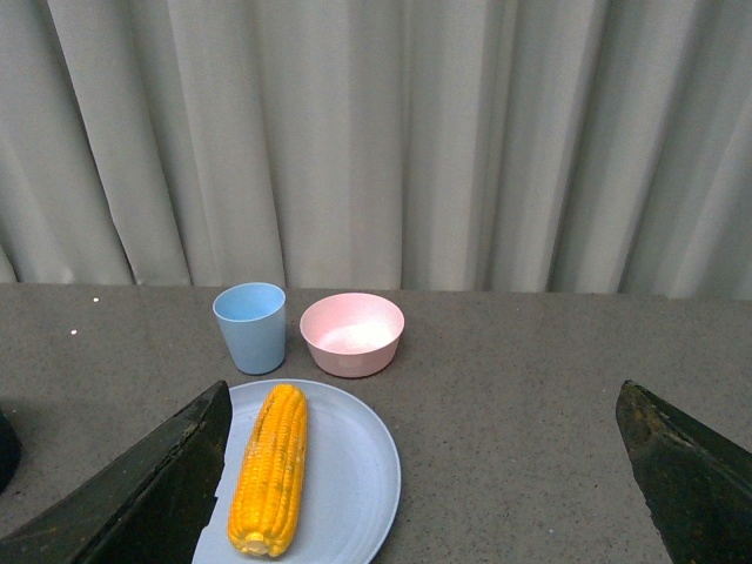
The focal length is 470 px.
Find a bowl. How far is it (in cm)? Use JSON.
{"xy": [350, 331], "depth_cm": 58.6}
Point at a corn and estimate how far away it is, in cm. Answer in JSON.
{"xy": [264, 510], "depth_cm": 32.6}
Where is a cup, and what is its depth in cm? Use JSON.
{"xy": [252, 300], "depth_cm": 54.0}
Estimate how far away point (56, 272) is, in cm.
71.3
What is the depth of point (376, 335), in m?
0.576
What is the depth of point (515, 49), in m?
0.556
